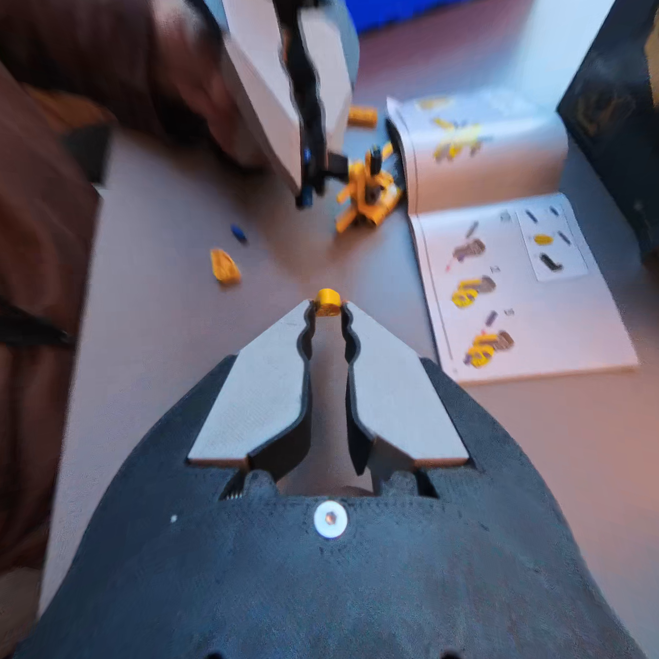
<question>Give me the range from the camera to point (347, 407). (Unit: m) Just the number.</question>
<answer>0.083</answer>
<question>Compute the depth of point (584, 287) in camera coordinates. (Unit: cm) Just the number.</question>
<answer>16.5</answer>
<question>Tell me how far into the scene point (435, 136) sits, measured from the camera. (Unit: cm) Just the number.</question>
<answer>18.8</answer>
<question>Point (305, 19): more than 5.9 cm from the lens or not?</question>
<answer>Yes.</answer>
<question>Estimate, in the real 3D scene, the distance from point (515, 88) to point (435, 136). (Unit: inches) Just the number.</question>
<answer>4.5</answer>
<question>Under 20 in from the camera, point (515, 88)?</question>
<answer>Yes.</answer>
